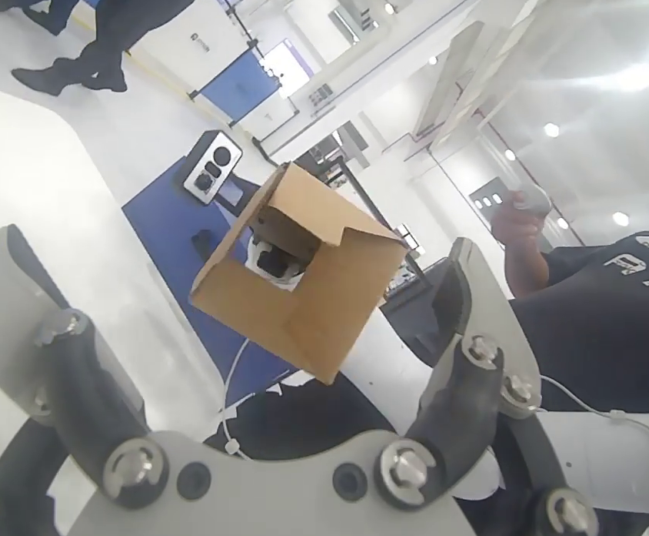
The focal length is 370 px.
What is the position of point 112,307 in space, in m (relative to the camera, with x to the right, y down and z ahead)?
(-0.286, 0.056, 0.472)

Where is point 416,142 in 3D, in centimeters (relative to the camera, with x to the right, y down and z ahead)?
(183.3, -248.6, 735.0)

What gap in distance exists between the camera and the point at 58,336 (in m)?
0.07

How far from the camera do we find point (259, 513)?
59 mm

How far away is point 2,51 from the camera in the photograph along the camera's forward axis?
63.28 inches

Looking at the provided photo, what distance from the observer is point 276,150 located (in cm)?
596.1

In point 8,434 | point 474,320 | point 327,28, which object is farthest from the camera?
point 327,28

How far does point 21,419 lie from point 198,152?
28.3 centimetres

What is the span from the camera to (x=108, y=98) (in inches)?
95.65

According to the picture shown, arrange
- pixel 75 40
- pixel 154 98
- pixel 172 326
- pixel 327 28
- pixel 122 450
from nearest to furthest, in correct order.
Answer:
pixel 122 450, pixel 172 326, pixel 75 40, pixel 154 98, pixel 327 28

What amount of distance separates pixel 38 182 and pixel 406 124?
765.7 centimetres

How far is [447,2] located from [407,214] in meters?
3.67

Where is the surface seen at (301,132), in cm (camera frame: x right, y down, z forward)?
(-35.0, -218.0, 574.0)

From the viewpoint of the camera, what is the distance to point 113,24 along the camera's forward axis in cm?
183.7

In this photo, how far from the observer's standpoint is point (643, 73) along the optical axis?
4.50m

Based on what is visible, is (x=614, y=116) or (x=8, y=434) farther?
(x=614, y=116)

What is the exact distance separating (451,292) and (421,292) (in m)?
1.81

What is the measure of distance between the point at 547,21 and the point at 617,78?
1208 millimetres

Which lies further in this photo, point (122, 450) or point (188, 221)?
point (188, 221)

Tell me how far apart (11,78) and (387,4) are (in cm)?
583.0

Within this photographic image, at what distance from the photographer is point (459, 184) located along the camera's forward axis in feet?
24.29

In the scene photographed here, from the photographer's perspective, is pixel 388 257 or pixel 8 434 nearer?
pixel 388 257

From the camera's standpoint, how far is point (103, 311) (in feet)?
1.48
